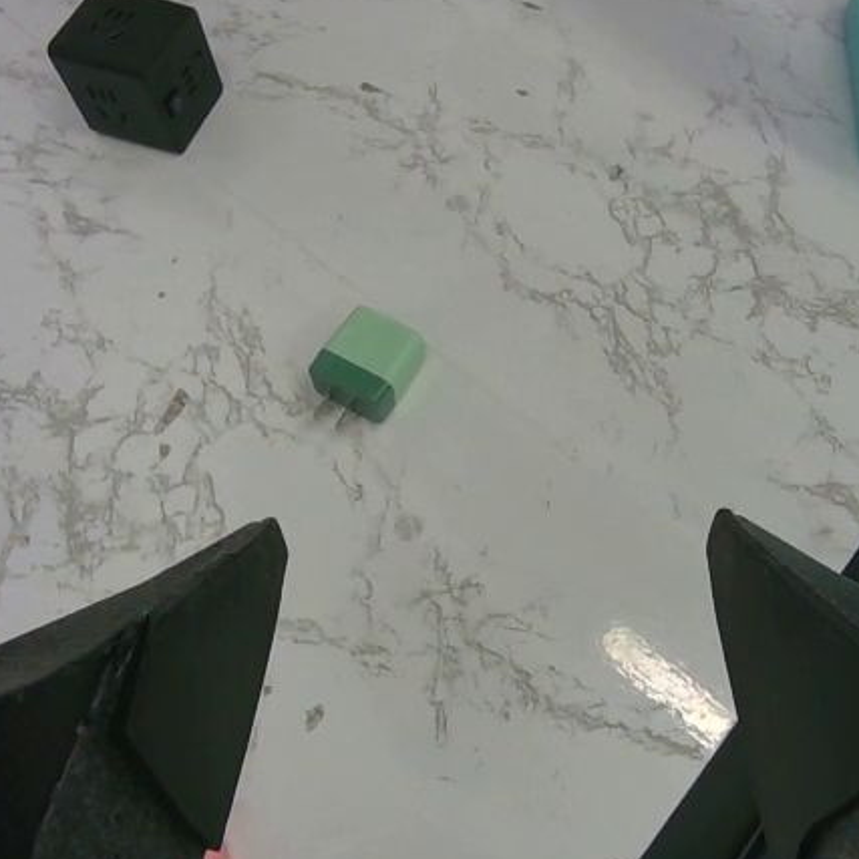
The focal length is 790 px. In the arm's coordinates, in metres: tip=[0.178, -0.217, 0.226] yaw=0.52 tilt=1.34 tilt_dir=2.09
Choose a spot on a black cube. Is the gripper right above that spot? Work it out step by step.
Black cube: pixel (131, 55)
Where the gripper would land: (492, 704)
Offset right in the image: about -0.192 m
Offset up in the image: about 0.317 m
Image right, in the arm's axes = (cos(yaw), sin(yaw)) = (cos(0.52), sin(0.52)) = (0.868, 0.497)
Image up, in the arm's axes = (-sin(yaw), cos(yaw)) = (-0.497, 0.868)
Move = offset right * image right + offset up * image up = -0.192 * (0.868, 0.497) + 0.317 * (-0.497, 0.868) = (-0.324, 0.180) m
New position = tip + move = (0.178, -0.217) + (-0.324, 0.180) = (-0.146, -0.037) m
Distance to move = sqrt((-0.324)^2 + 0.180^2) = 0.371 m
Lined up (within 0.02 m)? 0.371 >= 0.02, so no
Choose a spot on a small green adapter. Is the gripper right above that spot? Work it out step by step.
Small green adapter: pixel (367, 365)
Where the gripper would land: (492, 704)
Offset right in the image: about -0.061 m
Offset up in the image: about 0.150 m
Image right, in the arm's axes = (cos(yaw), sin(yaw)) = (cos(0.52), sin(0.52)) = (0.868, 0.497)
Image up, in the arm's axes = (-sin(yaw), cos(yaw)) = (-0.497, 0.868)
Move = offset right * image right + offset up * image up = -0.061 * (0.868, 0.497) + 0.150 * (-0.497, 0.868) = (-0.127, 0.100) m
New position = tip + move = (0.178, -0.217) + (-0.127, 0.100) = (0.051, -0.117) m
Distance to move = sqrt((-0.127)^2 + 0.100^2) = 0.162 m
Lined up (within 0.02 m)? 0.162 >= 0.02, so no
